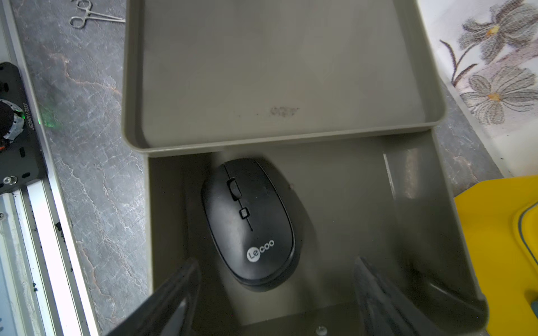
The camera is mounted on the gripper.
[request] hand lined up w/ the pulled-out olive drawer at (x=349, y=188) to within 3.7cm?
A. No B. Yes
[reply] A
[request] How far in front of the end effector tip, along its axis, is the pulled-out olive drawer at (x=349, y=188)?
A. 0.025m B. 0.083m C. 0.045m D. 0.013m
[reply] B
